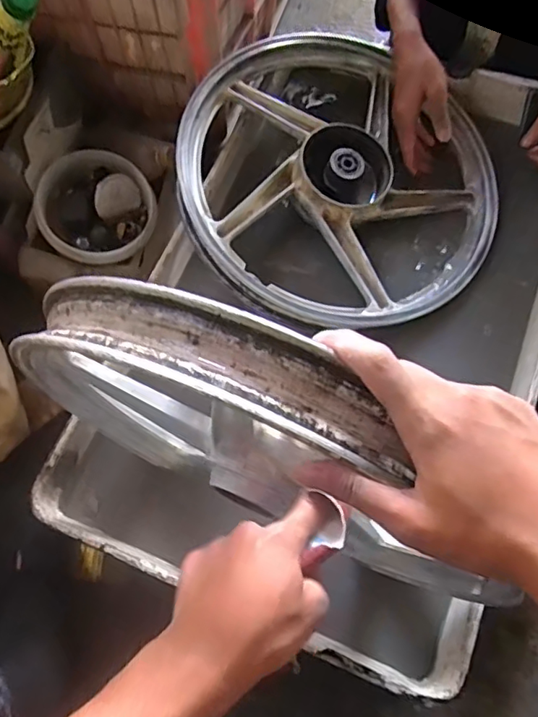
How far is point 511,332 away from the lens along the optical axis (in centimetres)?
71.4

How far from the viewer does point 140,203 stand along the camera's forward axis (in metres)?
0.762

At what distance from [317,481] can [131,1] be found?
0.694 metres

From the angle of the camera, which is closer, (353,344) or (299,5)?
(353,344)

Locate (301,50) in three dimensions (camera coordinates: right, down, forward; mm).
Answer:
(48, -450, 812)

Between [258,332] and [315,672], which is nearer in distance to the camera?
[258,332]

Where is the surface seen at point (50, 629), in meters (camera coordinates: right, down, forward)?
(-0.257, 0.320, 0.654)

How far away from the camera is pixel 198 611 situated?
314 mm

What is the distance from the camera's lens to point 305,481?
0.280m

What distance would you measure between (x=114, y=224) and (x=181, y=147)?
0.137 meters

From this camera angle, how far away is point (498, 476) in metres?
0.249

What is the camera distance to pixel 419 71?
2.304ft

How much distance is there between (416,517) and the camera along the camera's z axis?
26.2 cm

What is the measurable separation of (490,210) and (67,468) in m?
0.650

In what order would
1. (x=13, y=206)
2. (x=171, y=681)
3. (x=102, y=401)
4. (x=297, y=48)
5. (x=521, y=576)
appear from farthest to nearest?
(x=297, y=48) → (x=13, y=206) → (x=102, y=401) → (x=171, y=681) → (x=521, y=576)

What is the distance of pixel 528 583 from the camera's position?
234 mm

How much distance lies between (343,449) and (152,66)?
2.376 ft

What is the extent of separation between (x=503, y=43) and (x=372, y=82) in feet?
0.716

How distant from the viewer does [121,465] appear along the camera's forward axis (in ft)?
2.345

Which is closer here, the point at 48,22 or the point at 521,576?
the point at 521,576

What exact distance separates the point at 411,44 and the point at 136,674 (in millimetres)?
744

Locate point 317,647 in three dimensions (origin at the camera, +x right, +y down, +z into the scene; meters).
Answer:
(0.048, 0.283, 0.543)

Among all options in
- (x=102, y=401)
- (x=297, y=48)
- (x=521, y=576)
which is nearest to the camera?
(x=521, y=576)
